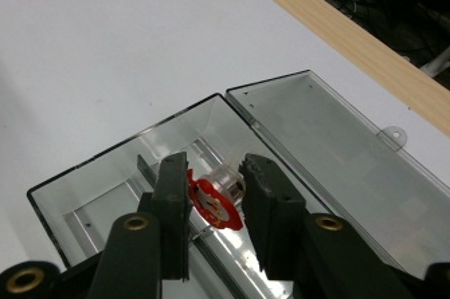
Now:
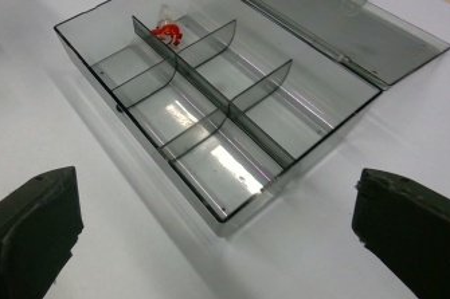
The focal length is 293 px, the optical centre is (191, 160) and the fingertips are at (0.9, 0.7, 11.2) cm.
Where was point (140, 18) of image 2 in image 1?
[146, 156]
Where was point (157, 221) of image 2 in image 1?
out of view
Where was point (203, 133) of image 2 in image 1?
out of view
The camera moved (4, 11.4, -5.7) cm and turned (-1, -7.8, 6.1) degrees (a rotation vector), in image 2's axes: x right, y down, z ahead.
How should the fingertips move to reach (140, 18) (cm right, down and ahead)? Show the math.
Same point in image 1: (146, 156)
Lens distortion: small
Without the rotation = (146, 156) rotated by (1, 7.8, -6.1) degrees = (186, 154)
Shift in y = 154 - 18 = 136 px
Pixels from centre = 154 - 160 = -6 px
Depth = (focal length * move down - pixels from centre * move ahead) / shift = (293 * 11.4 - (-6) * (-5.7)) / 136 = (3340.2 - 34.2) / 136 = 3306 / 136 = 24.3 cm
Right of the camera = (x - centre x) * depth / focal length = (140 - 191) * 24.3 / 293 = -4.2 cm
Down from the camera = (y - centre y) * depth / focal length = (18 - 160) * 24.3 / 293 = -11.8 cm
From the fingertips = (right, down, depth) - fingertips = (-4.2, -11.8, 24.3) - (0.9, 0.7, 11.2) = (-5.1, -12.5, 13.1) cm
Would closing now pinch that exact spot? no
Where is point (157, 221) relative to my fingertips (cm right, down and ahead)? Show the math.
Same point in image 1: out of view, so can't triangulate
Depth ~ 18.0 cm
Right of the camera = (x - centre x) * depth / focal length = (157 - 191) * 18.0 / 293 = -2.1 cm
Down from the camera = (y - centre y) * depth / focal length = (221 - 160) * 18.0 / 293 = 3.7 cm
From the fingertips = (right, down, depth) - fingertips = (-2.1, 3.7, 18.0) - (0.9, 0.7, 11.2) = (-3.0, 3.0, 6.8) cm
Would closing now pinch that exact spot? no
